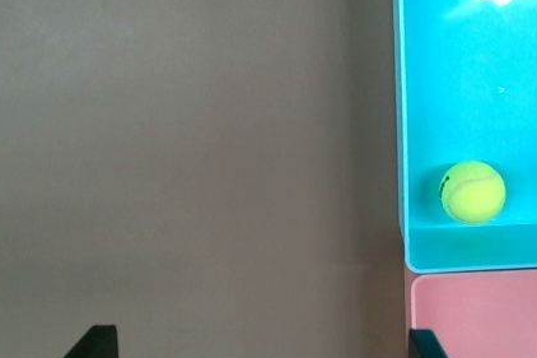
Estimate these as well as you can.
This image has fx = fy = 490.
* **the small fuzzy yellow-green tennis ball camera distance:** 481 mm.
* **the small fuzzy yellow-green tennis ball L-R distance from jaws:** Right: 183 mm.
